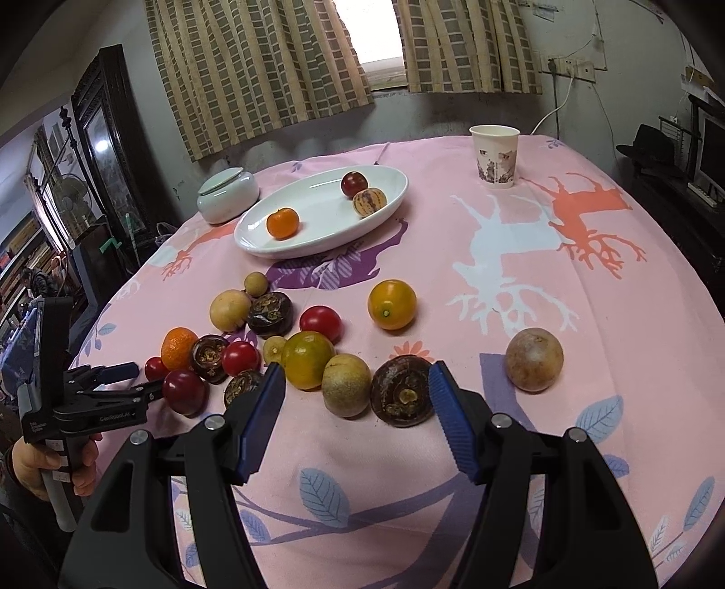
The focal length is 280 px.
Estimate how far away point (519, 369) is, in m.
0.14
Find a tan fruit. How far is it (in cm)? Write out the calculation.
Position in the image: (345, 379)
Endpoints: (321, 383), (370, 387)
Size in the image = √((370 − 321)² + (387 − 383)²) = 49 px
Real size ≈ 2.8 cm
Depth = focal length × real size ÷ size in the image = 280 × 2.8 ÷ 49 = 16.0 cm
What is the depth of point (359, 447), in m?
0.15
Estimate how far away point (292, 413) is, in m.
0.18
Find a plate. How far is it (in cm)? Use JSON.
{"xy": [331, 224], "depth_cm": 36.5}
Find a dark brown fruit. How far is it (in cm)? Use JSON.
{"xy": [398, 393], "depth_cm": 14.8}
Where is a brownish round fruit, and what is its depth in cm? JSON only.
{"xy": [534, 354], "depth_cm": 13.9}
